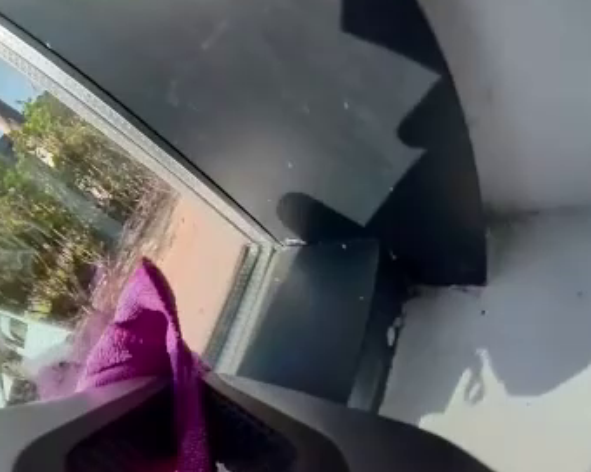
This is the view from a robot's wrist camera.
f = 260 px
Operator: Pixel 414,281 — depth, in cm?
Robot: 15.9 cm
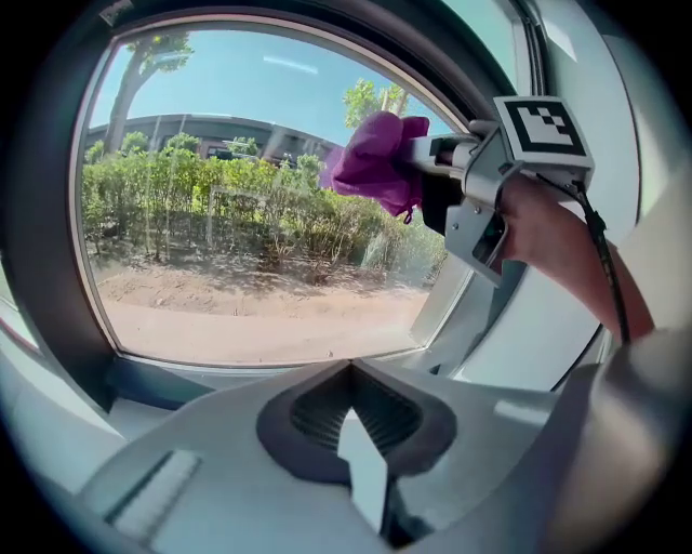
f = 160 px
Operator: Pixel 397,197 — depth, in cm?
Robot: 17.3 cm
